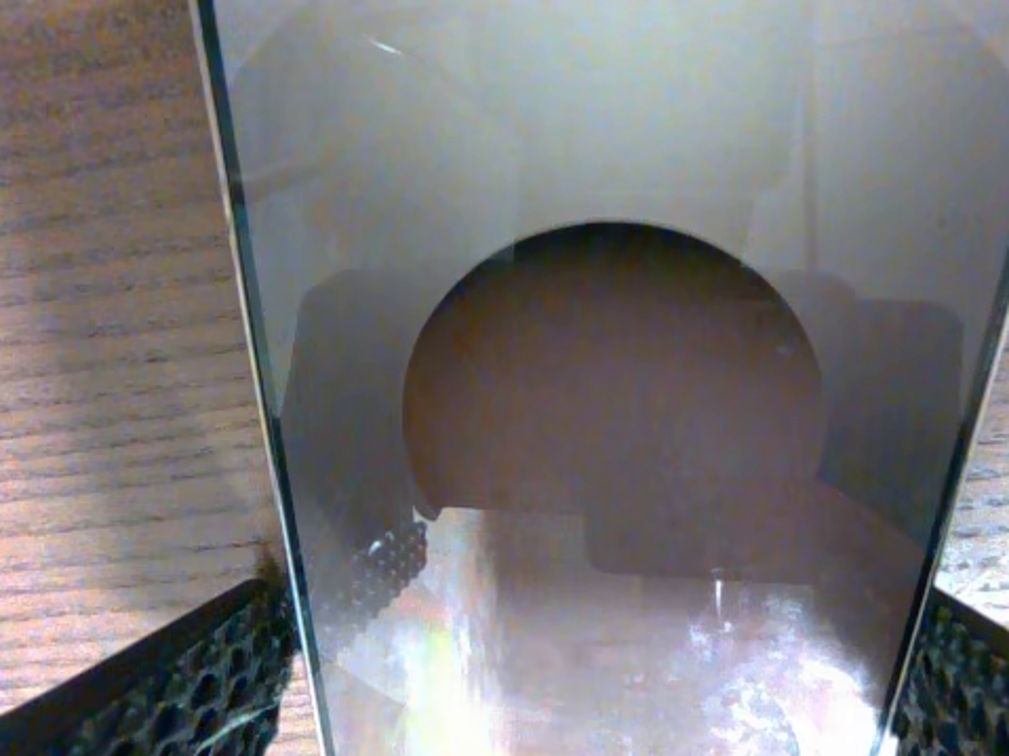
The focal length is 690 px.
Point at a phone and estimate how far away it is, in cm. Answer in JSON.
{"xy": [635, 228], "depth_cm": 6.7}
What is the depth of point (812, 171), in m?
0.064
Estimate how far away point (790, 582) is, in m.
0.082
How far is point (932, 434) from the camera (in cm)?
7.4
